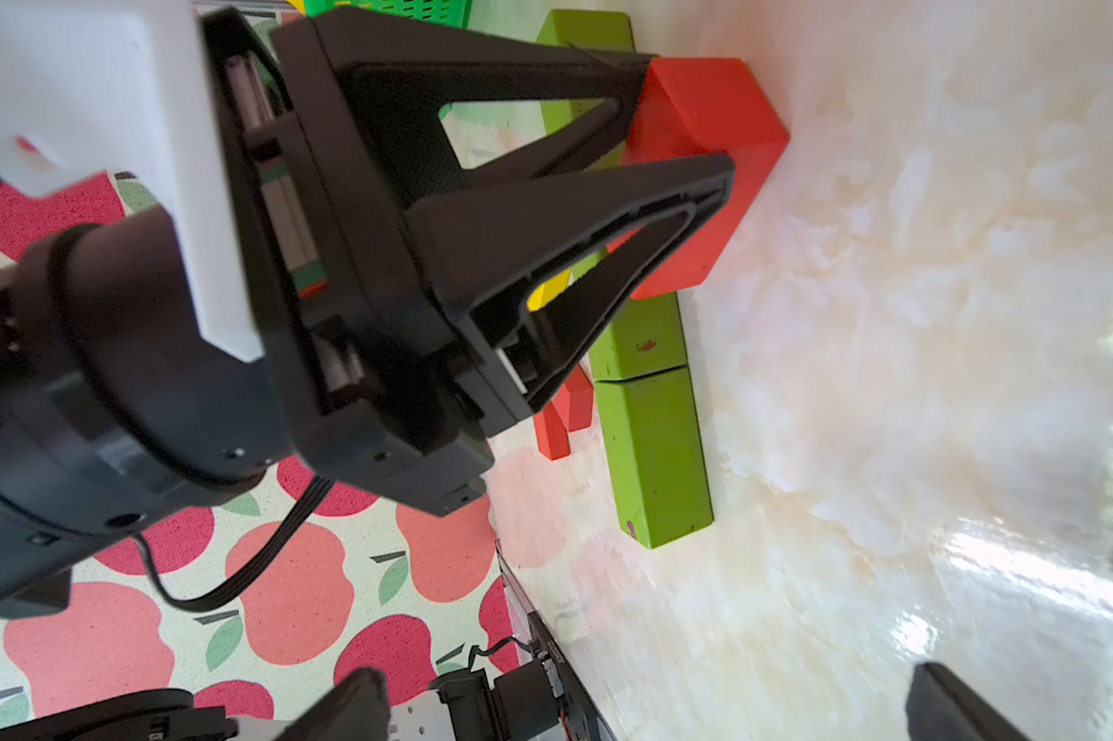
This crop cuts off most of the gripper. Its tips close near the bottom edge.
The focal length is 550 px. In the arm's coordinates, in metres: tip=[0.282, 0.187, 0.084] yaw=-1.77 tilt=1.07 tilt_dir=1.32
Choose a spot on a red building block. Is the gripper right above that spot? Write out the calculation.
Red building block: pixel (711, 117)
Going straight down, the gripper lands at: (935, 551)
Error right in the picture ≈ -0.065 m
Error up in the picture ≈ 0.088 m
Picture right, in the arm's axes = (cos(yaw), sin(yaw)) = (cos(-1.77), sin(-1.77)) = (-0.198, -0.980)
Picture up, in the arm's axes = (-sin(yaw), cos(yaw)) = (0.980, -0.198)
Move = error right * picture right + error up * picture up = -0.065 * (-0.198, -0.980) + 0.088 * (0.980, -0.198) = (0.099, 0.046) m
Goal = tip + move = (0.282, 0.187) + (0.099, 0.046) = (0.381, 0.233) m
Length of the move = sqrt(0.099^2 + 0.046^2) = 0.109 m
Lined up (within 0.02 m)? 0.109 >= 0.02, so no
